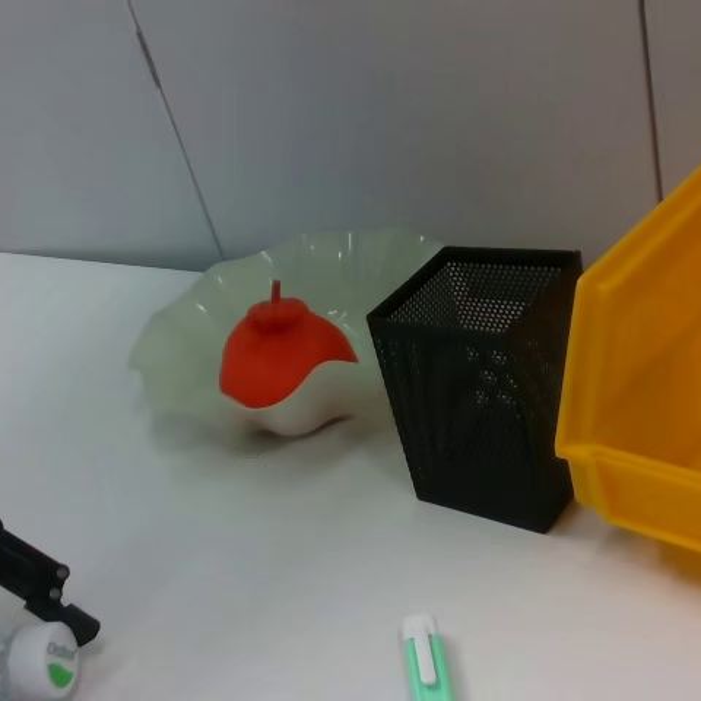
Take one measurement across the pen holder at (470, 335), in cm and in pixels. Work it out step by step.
True size ≈ 12.8 cm
Opposite edges: (466, 511), (476, 249)
Size in the image = √((476 − 466)² + (511 − 249)²) = 262 px
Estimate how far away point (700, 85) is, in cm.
47.5
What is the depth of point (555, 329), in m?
0.39
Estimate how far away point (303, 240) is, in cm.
64.3
